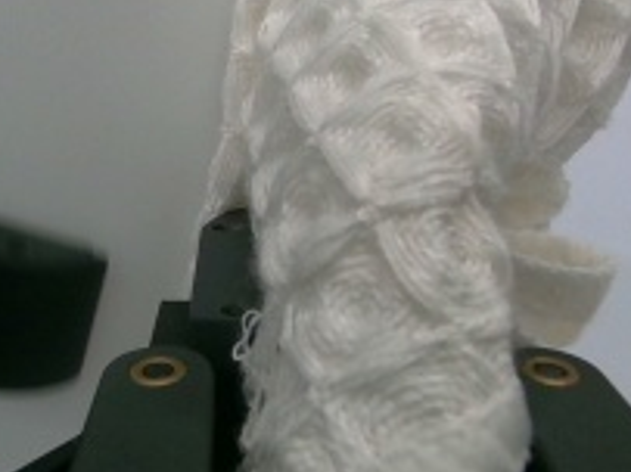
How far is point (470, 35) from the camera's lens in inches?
2.73

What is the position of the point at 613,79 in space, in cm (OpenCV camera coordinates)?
(3.9, -2.1, 9.1)

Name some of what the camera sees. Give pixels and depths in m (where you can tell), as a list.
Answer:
- cloth (411, 212): 0.063 m
- cylinder (23, 60)

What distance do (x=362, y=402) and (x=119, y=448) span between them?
23mm

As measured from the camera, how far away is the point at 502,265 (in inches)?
2.59

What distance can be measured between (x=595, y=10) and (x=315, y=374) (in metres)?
0.059

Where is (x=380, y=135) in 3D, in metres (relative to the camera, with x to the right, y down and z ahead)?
(0.006, -0.010, 0.066)

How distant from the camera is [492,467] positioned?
0.060 m

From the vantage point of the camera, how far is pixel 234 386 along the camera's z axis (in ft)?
0.273

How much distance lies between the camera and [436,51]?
69 millimetres

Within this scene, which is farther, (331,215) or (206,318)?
(206,318)

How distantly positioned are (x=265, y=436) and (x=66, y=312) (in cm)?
4.3

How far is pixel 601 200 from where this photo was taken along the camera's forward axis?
285 millimetres

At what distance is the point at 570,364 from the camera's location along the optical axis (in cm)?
8.3

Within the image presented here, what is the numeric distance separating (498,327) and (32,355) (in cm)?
6.6

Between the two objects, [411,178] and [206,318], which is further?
[206,318]

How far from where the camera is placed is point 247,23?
89mm
